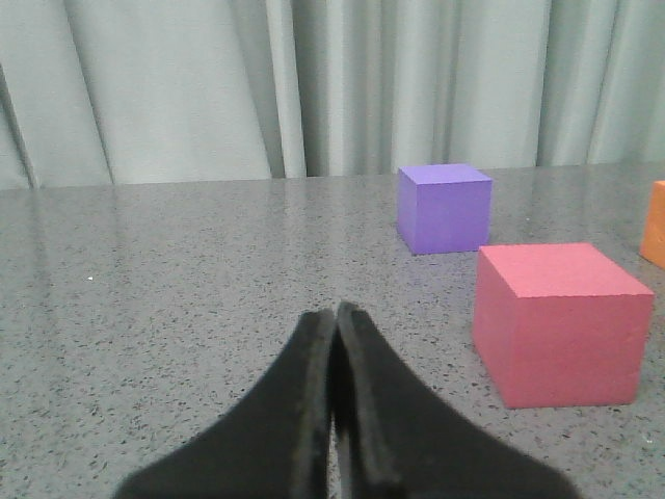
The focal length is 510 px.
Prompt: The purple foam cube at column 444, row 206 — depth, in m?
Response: It's 0.400 m away.

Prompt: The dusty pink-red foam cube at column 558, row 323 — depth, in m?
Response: It's 0.225 m away.

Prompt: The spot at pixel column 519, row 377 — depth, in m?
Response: It's 0.235 m away.

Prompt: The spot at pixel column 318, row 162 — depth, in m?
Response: It's 0.674 m away.

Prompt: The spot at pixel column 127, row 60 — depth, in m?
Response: It's 0.597 m away.

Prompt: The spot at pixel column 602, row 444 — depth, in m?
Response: It's 0.218 m away.

